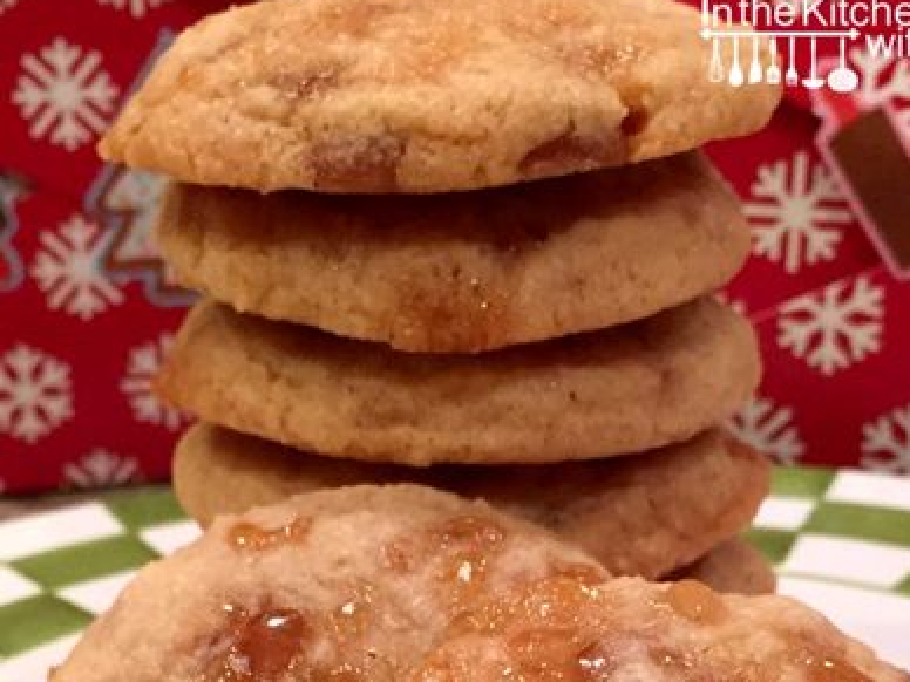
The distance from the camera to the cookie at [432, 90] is 30.9 centimetres.
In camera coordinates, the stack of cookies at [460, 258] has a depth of 31.7 centimetres.
